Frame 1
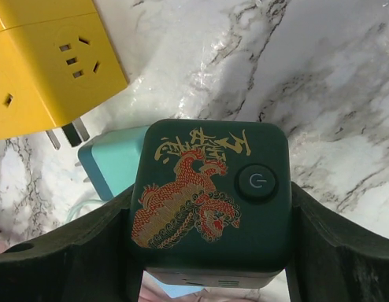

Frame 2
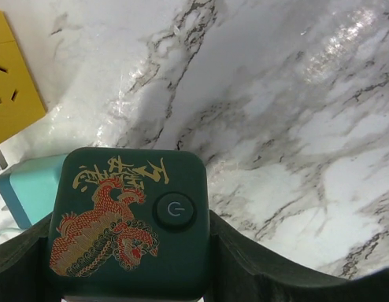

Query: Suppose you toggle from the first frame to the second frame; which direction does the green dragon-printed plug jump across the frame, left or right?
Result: left
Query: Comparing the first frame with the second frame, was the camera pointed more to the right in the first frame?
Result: no
